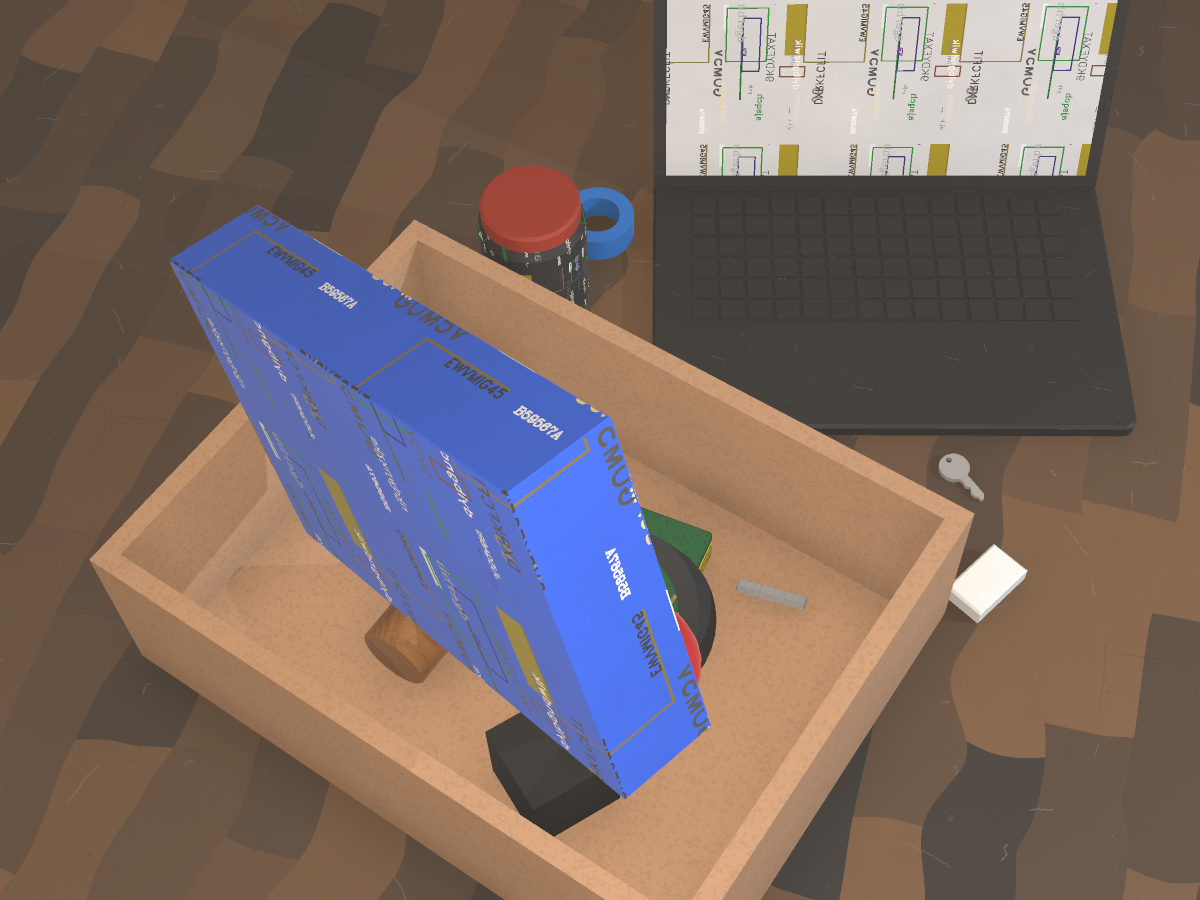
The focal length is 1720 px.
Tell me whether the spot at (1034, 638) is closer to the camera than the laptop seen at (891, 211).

yes

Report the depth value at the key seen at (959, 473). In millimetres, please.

roughly 1123mm

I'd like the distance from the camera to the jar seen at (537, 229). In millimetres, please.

roughly 1120mm

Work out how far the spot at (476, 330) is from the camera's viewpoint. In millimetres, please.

roughly 1135mm

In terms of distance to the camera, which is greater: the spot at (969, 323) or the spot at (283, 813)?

the spot at (969, 323)

